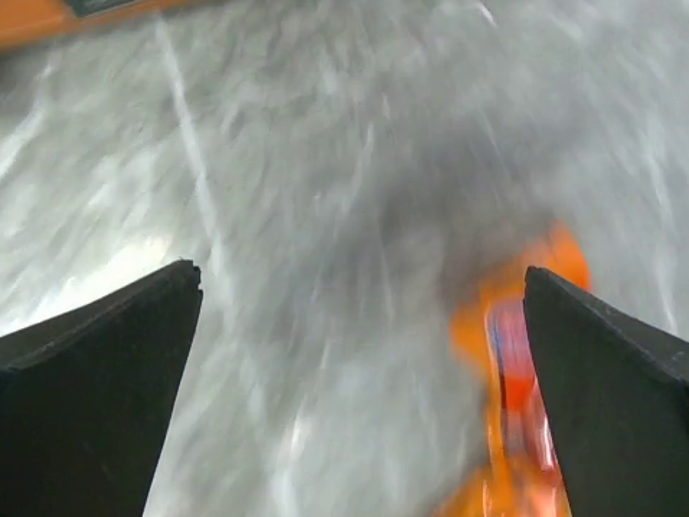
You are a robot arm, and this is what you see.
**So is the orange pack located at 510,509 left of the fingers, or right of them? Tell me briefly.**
Relative to my fingers, the orange pack located at 510,509 is on my right.

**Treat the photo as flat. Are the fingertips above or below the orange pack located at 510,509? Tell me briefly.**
In the photo, the fingertips are above the orange pack located at 510,509.

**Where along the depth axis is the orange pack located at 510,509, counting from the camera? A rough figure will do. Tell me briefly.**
The camera sees the orange pack located at 510,509 at a depth of 10 in.

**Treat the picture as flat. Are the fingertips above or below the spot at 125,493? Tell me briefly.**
In the picture, the fingertips are above the spot at 125,493.

